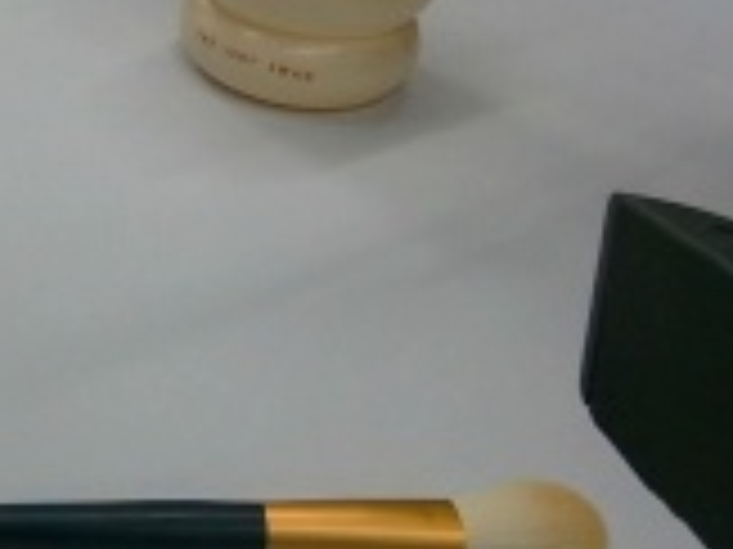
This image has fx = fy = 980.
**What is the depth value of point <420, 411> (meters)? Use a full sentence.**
The z-distance from the camera to point <420, 411> is 0.283 m.

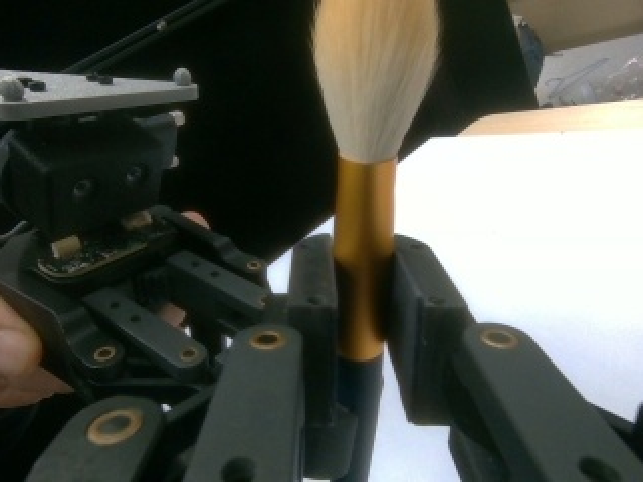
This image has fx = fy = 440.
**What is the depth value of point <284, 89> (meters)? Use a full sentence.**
The z-distance from the camera to point <284, 89> is 1.219 m.

